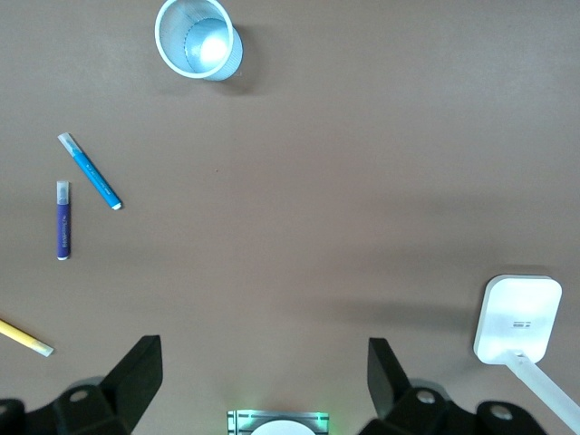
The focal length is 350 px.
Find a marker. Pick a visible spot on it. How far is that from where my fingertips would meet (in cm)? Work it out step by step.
Where the fingertips would meet: pixel (269, 346), depth ≈ 16.4 cm
Marker: pixel (67, 140), depth ≈ 51.9 cm
Ahead = object depth - fingertip depth = 51.9 - 16.4 = 35.5 cm
Right of the fingertips ≈ -32.5 cm
Down from the fingertips ≈ -17.6 cm
Distance = √(ahead² + right² + down²) = √(35.5² + (-32.5)² + (-17.6)²) = 51.2 cm
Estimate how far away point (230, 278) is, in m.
0.59
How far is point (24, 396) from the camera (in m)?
0.66
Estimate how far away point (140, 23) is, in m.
0.48
